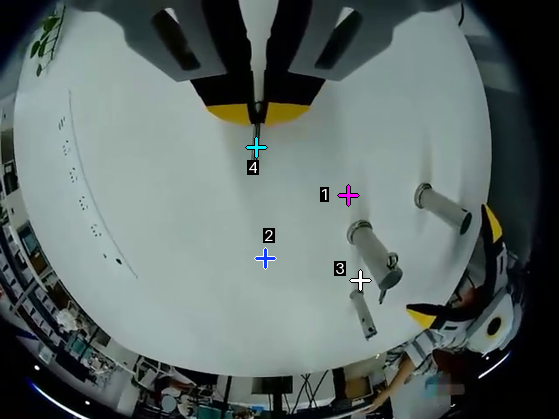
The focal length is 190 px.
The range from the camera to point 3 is 18.4 centimetres.
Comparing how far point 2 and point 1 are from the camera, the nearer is point 1.
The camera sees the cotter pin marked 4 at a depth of 13.1 centimetres.
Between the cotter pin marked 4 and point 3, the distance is 18.3 centimetres.
